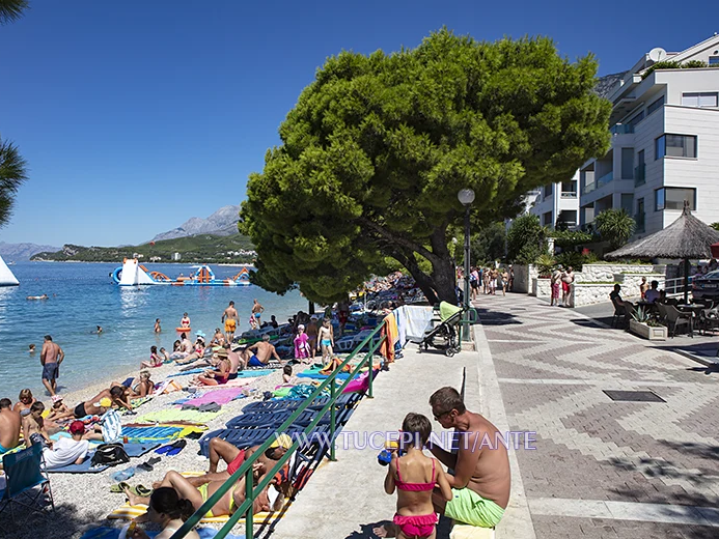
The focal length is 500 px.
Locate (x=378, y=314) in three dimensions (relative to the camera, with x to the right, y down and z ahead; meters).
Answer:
(0.85, 2.05, 22.84)

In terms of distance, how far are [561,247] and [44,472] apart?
3202cm

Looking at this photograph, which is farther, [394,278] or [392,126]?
[394,278]

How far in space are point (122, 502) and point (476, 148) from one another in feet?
37.9

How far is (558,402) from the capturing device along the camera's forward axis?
24.7 ft

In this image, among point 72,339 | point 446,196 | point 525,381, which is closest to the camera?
point 525,381

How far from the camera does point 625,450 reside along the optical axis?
18.6 ft

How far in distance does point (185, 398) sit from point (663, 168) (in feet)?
88.3

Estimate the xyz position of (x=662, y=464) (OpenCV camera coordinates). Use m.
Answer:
(3.12, 2.01, 5.24)

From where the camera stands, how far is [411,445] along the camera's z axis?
332 cm

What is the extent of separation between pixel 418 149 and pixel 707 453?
969 cm

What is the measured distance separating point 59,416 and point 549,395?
9.67 metres

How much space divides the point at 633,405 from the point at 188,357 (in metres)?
14.9

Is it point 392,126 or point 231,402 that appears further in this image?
point 392,126

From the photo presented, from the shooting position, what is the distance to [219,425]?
354 inches

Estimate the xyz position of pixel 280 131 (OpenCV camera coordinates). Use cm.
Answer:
(-263, -463, 1668)

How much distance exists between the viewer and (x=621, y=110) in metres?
34.4

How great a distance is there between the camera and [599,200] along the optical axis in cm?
3475

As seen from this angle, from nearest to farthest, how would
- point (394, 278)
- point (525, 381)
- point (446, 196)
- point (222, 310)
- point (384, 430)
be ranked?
point (384, 430) → point (525, 381) → point (446, 196) → point (222, 310) → point (394, 278)

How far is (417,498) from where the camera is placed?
10.5 feet

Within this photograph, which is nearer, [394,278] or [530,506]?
[530,506]

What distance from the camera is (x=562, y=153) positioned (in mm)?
14652

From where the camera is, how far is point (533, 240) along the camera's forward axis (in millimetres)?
32748
